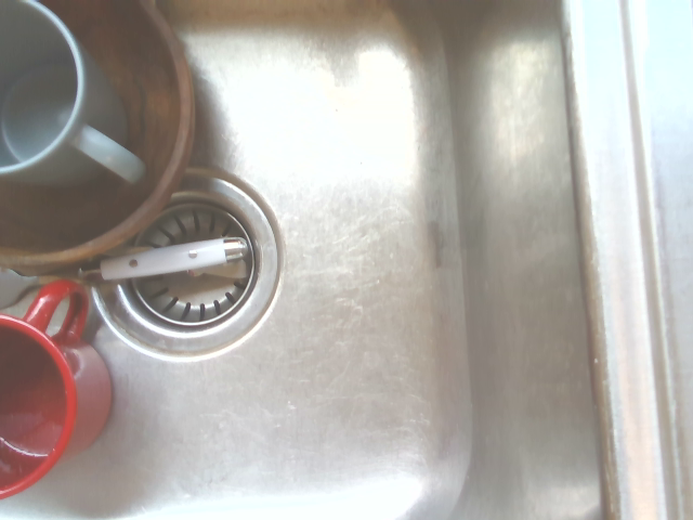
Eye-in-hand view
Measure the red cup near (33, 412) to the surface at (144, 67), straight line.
0.217 m
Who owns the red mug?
The photo can't show who owns the red mug.
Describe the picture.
A metal sink seen from above holds a red mug, a grayish-blue mug in a brown wooden bowl, and a white-handled utensil lying over the drain.
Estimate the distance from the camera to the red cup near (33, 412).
0.397 m
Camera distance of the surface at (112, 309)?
0.420 m
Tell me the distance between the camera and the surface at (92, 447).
0.417 m
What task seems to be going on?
It looks like dishes are being cleared from or washed in a sink.
